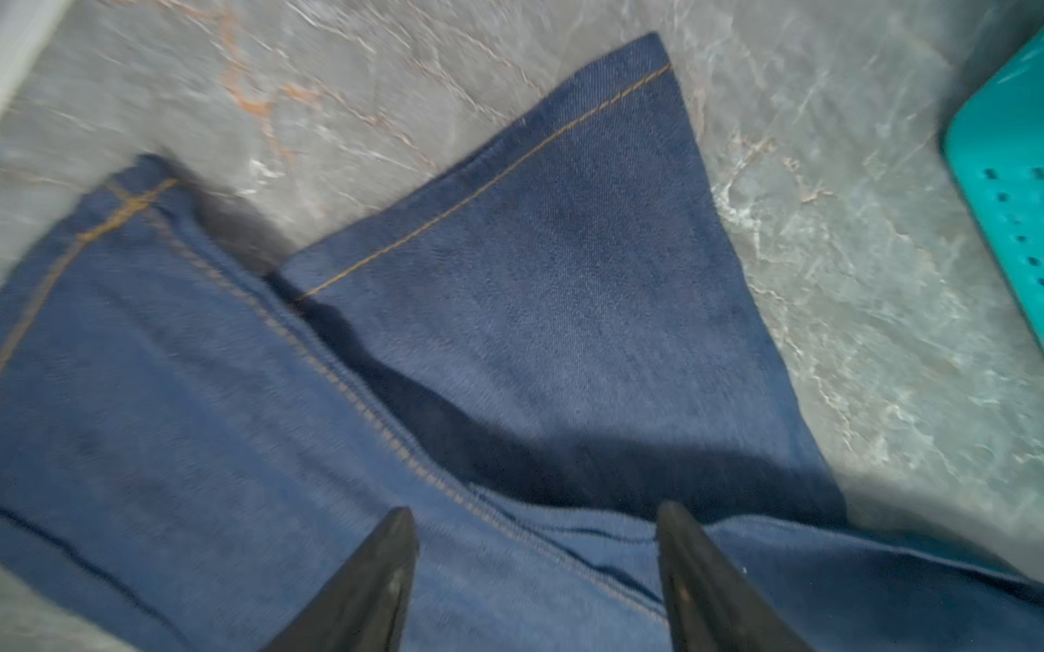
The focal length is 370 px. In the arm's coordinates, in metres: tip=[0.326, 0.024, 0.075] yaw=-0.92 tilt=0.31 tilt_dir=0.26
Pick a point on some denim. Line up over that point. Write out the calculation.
Denim: pixel (509, 361)
Where the gripper would land: (503, 421)
Error right in the picture ~ 0.002 m
Error up in the picture ~ 0.025 m
Picture right, in the arm's axes = (cos(yaw), sin(yaw)) = (cos(-0.92), sin(-0.92)) = (0.606, -0.796)
Picture up, in the arm's axes = (-sin(yaw), cos(yaw)) = (0.796, 0.606)
Move = error right * picture right + error up * picture up = 0.002 * (0.606, -0.796) + 0.025 * (0.796, 0.606) = (0.021, 0.014) m
Goal = tip + move = (0.326, 0.024) + (0.021, 0.014) = (0.347, 0.038) m
Length of the move = sqrt(0.021**2 + 0.014**2) = 0.025 m
Lined up before moving (within 0.02 m)? 0.025 >= 0.02, so no
